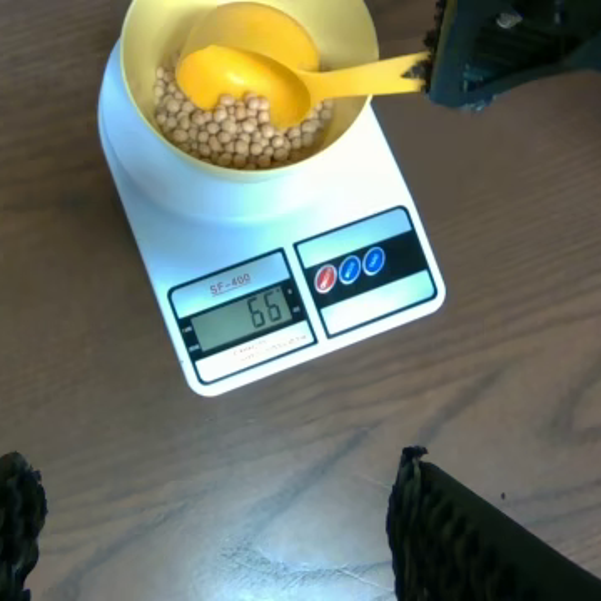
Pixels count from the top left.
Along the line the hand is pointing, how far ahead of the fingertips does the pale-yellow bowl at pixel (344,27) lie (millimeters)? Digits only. 228
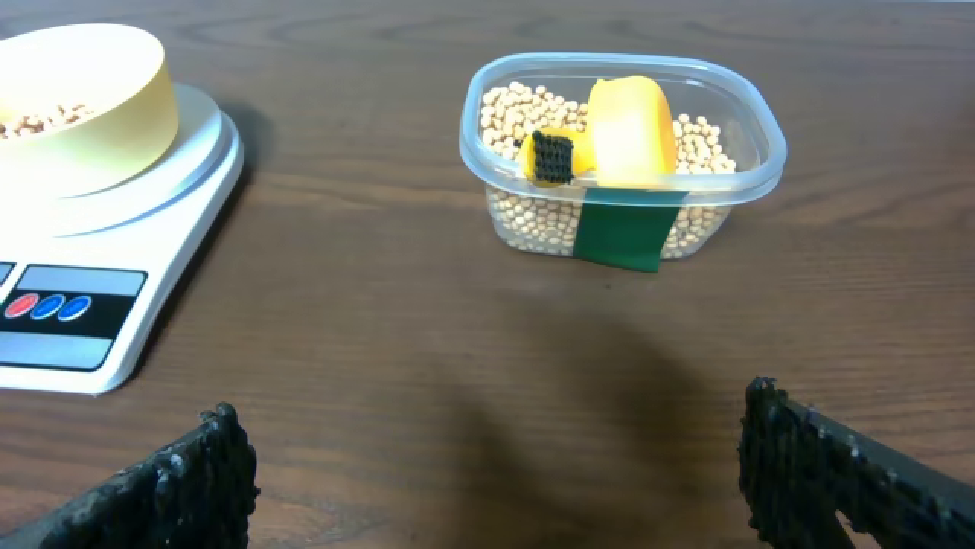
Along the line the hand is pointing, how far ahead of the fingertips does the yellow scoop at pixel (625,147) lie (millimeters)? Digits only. 160
